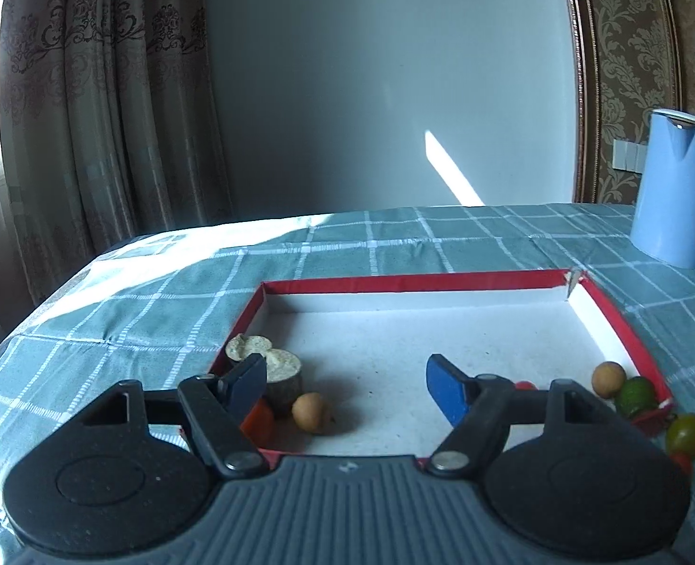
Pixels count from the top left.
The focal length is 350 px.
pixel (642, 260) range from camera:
0.380 m.
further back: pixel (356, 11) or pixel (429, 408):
Pixel (356, 11).
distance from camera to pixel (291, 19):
0.935 m.
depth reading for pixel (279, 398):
0.216 m.
